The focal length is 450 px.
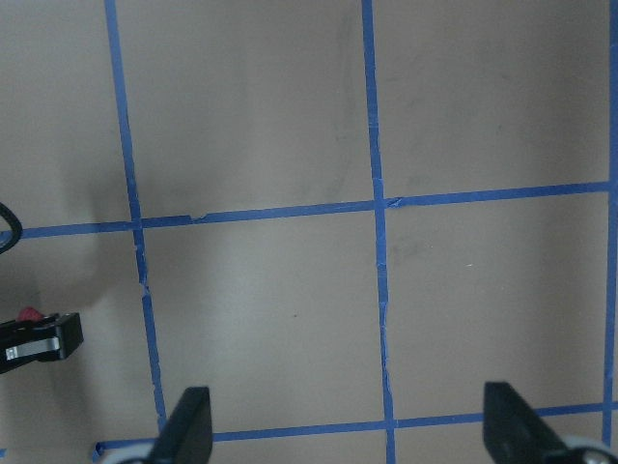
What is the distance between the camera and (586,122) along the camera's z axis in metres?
0.440

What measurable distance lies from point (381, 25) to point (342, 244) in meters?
0.214

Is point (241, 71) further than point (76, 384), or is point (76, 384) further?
point (76, 384)

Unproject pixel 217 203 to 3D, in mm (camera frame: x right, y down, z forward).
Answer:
(-93, -30, 450)

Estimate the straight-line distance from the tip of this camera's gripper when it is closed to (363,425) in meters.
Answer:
0.361

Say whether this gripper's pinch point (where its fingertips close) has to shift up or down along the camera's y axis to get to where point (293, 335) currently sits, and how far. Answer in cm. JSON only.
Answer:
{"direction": "down", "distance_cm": 5.0}

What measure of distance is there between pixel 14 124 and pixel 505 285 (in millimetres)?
519

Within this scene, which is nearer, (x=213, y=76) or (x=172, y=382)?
(x=213, y=76)

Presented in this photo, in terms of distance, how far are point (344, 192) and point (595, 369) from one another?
330 mm

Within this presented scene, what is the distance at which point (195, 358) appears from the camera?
47.2 centimetres

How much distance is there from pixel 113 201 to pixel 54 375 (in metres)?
0.199

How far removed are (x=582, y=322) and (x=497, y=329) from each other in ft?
0.295

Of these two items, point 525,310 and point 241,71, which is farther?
point 525,310

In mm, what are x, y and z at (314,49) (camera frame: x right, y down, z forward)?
(4, -176, 429)

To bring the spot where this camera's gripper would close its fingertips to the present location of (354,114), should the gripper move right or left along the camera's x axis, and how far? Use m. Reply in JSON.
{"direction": "right", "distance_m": 0.031}

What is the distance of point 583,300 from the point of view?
46.7 cm

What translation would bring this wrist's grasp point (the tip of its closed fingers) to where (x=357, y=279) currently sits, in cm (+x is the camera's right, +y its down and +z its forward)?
(3.7, -1.0, 30.2)

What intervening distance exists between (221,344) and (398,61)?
0.336 meters

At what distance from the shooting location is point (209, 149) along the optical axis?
17.41 inches

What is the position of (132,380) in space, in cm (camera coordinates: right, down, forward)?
(-18.8, 15.6, 47.4)

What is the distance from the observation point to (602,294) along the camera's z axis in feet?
1.528

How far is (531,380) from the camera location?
0.479 metres

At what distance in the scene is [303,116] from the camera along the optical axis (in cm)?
43.8

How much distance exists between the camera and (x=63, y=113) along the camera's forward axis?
0.436 meters

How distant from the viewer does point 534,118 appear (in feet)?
1.444
